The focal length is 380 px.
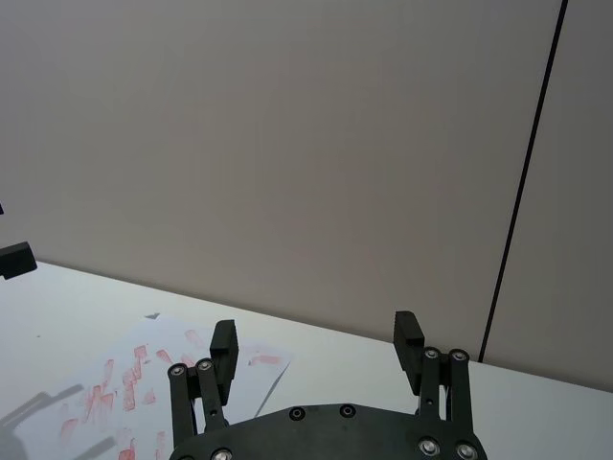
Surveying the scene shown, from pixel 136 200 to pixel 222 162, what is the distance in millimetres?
156

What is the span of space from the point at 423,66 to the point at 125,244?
0.464 meters

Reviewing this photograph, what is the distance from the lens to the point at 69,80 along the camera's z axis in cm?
47.4

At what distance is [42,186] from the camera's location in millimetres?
566

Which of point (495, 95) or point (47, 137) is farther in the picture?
point (47, 137)

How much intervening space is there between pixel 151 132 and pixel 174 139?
0.109ft

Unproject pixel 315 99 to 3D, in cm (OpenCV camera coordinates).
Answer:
(1.1, -13.2, 38.1)

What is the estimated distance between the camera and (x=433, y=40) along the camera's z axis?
327 mm

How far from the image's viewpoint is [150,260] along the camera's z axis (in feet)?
1.809

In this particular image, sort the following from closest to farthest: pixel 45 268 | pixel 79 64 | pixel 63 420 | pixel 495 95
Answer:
pixel 495 95 < pixel 63 420 < pixel 79 64 < pixel 45 268

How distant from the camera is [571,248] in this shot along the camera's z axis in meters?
0.353

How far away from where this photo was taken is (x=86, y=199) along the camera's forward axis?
54.8cm

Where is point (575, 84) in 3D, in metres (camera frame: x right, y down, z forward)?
(0.220, -0.118, 0.304)

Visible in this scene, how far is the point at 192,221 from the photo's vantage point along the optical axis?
0.498 meters

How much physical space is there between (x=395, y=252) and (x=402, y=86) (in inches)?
6.80

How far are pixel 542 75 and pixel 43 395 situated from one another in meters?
0.552

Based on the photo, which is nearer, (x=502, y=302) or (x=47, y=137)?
(x=502, y=302)

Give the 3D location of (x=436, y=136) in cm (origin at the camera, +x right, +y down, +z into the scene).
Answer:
(12.4, -8.9, 35.6)

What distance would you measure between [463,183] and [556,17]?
0.147 metres

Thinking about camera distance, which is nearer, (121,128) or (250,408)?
(250,408)

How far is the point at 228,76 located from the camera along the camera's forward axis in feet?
1.322

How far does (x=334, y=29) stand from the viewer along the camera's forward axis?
1.148ft

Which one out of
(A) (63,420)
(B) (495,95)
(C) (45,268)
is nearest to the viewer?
(B) (495,95)
